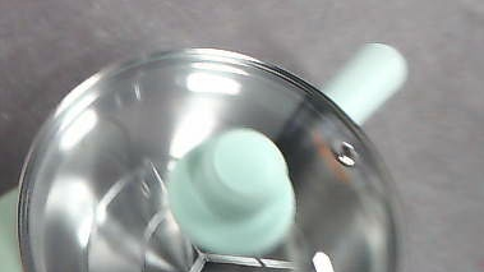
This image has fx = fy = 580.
1. The smooth rounded green knob located at x=233, y=206 — how wide is it in reality in inches? Just the number.
2
2. How much distance separates the camera from the lid located at x=207, y=219 in inches? Just the number.
8
